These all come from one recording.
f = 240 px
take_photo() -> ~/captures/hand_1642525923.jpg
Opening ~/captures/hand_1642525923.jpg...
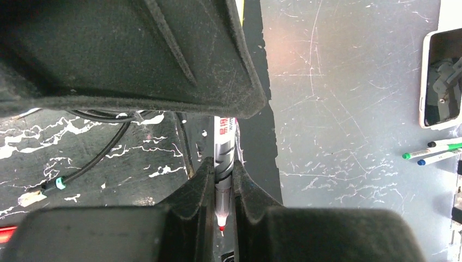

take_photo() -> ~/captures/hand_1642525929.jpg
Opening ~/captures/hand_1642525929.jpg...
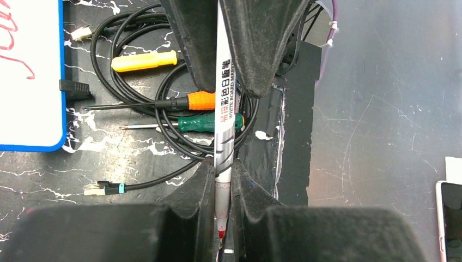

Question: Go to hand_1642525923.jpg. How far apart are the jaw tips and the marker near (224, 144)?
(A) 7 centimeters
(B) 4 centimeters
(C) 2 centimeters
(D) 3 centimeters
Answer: B

